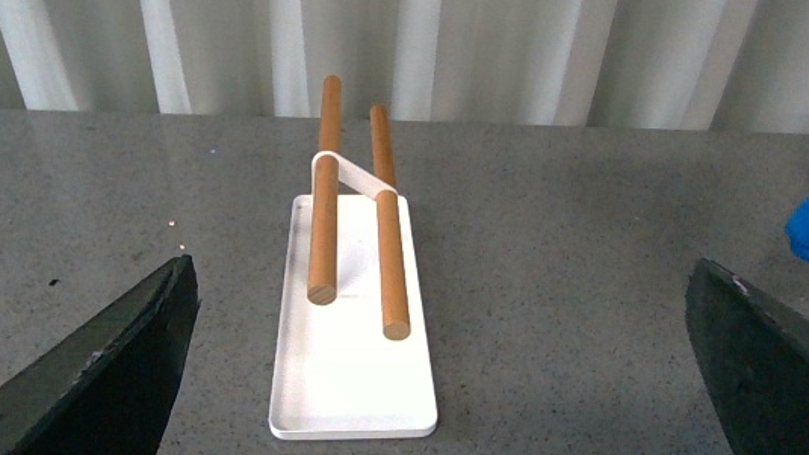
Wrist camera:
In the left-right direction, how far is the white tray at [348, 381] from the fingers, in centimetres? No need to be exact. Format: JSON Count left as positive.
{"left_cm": 3}
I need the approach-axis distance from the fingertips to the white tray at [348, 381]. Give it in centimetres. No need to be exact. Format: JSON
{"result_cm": 20}
